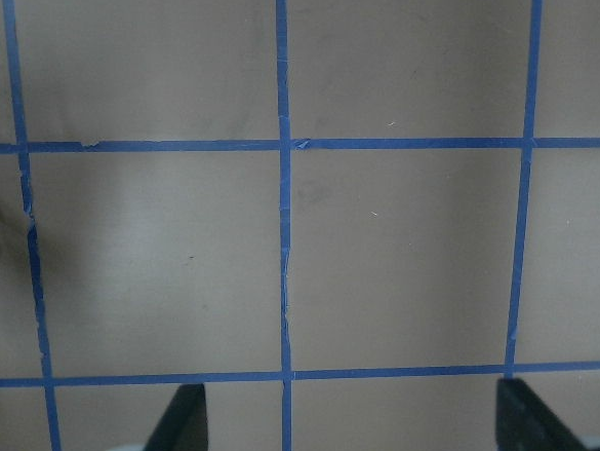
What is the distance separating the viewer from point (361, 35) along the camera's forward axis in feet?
1.42

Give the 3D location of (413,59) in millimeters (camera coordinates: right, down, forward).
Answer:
(106, -155, 439)

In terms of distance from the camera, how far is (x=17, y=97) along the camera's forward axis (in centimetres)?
43.8

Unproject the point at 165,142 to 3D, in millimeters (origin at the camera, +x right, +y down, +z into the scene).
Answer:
(-126, -78, 449)

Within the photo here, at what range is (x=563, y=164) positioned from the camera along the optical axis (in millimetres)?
462

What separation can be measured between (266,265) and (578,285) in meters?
0.33

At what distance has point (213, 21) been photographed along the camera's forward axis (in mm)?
429

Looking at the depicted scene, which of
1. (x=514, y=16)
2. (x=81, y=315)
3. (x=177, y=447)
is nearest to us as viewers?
(x=177, y=447)

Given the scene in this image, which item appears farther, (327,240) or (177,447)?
(327,240)

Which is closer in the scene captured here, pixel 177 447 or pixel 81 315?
pixel 177 447

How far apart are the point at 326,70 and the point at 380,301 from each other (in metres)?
0.23

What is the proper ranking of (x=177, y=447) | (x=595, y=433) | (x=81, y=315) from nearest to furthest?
(x=177, y=447) < (x=81, y=315) < (x=595, y=433)

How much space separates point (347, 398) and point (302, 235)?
183mm

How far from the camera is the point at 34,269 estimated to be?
1.539ft

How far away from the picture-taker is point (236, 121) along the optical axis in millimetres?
447

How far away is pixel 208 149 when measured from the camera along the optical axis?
17.77 inches

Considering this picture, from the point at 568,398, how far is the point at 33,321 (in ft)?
1.86

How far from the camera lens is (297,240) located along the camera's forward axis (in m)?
0.47

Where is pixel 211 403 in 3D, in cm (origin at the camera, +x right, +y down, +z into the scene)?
(-9.2, 18.6, 50.4)

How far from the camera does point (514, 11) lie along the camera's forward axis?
0.43 meters

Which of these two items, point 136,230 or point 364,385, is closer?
point 136,230

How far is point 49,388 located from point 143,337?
112mm

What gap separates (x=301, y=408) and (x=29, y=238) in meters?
0.32
